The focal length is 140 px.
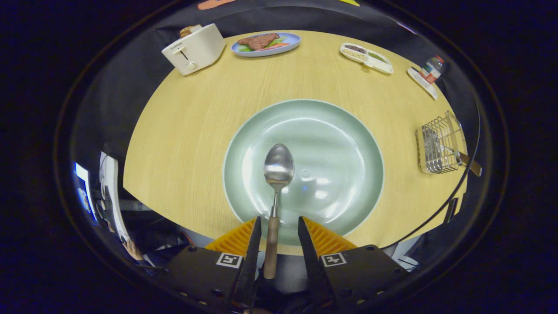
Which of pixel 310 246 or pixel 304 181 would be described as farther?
pixel 304 181

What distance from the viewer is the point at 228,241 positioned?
8.5 cm

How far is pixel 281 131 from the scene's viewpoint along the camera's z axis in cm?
18.5

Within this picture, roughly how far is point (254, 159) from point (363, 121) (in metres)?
0.180

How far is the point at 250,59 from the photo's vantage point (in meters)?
0.257

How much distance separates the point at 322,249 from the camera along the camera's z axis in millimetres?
78

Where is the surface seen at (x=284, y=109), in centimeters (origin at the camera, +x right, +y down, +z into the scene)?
(0.2, -7.8, 17.8)

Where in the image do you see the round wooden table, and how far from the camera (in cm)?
[192, 131], 20.8 cm

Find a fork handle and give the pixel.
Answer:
(476, 169)

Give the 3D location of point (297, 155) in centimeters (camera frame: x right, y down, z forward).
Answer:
(1.8, -0.7, 17.7)

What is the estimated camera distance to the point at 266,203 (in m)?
0.164

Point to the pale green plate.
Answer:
[348,144]

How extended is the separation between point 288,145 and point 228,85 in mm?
199

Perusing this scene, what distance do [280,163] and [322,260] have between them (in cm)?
12.5

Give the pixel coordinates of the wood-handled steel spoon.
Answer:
[277,183]

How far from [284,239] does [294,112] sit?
187mm

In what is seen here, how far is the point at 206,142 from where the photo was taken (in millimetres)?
199

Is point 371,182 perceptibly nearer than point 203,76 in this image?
Yes

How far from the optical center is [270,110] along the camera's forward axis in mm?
172

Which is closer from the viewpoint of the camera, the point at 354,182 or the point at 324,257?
the point at 324,257

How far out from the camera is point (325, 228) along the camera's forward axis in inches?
4.40
